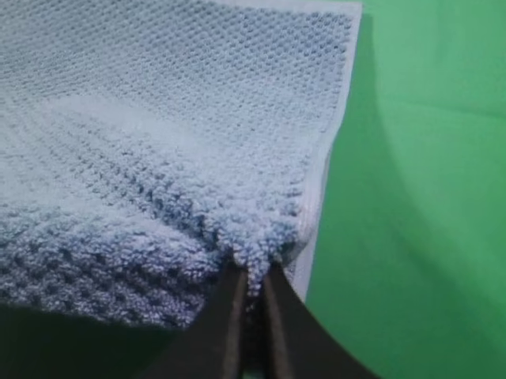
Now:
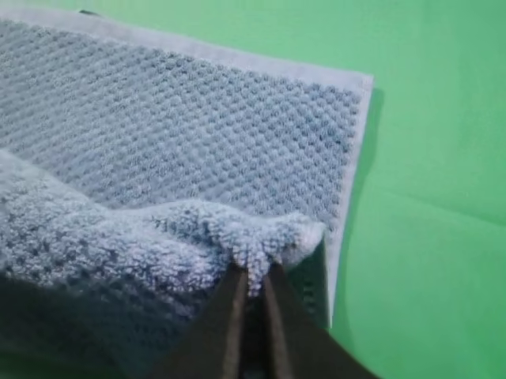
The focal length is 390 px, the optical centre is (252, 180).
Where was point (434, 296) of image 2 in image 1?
[421, 169]
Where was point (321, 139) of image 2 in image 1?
[321, 47]
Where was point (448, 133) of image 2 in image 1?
[431, 42]
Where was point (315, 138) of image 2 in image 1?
[316, 47]
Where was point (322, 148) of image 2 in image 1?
[322, 53]
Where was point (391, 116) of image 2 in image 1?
[382, 33]
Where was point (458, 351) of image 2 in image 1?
[442, 209]
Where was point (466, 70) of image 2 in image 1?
out of view
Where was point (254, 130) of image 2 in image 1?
[266, 49]
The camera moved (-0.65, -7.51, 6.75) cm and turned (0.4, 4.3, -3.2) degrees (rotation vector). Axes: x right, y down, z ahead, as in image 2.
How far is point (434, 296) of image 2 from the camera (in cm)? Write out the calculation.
In image 1: (421, 169)
Lens distortion: small
Without the rotation = (421, 169) rotated by (-0.4, -4.3, 3.2) degrees = (388, 180)
Shift in y = 180 - 296 = -116 px
Pixels from centre = 180 - 180 = 0 px
Depth = (focal length * move down - pixels from centre * move ahead) / shift = (390 * (-7.51) - 0 * 6.75) / (-116) = (-2928.9 - 0) / (-116) = -2928.9 / (-116) = 25.2 cm
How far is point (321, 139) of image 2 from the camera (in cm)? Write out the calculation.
In image 1: (321, 47)
Lens distortion: small
Without the rotation = (321, 47) rotated by (-0.4, -4.3, 3.2) degrees = (298, 55)
Shift in y = 55 - 139 = -84 px
Pixels from centre = 55 - 180 = -125 px
Depth = (focal length * move down - pixels from centre * move ahead) / shift = (390 * (-7.51) - (-125) * 6.75) / (-84) = (-2928.9 - (-843.75)) / (-84) = -2085.15 / (-84) = 24.8 cm
